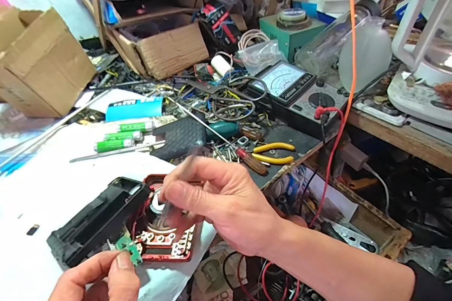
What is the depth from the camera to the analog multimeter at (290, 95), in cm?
47.2
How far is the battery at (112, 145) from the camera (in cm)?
43.7
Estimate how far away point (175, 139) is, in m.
0.424
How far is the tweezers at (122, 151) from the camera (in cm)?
43.6
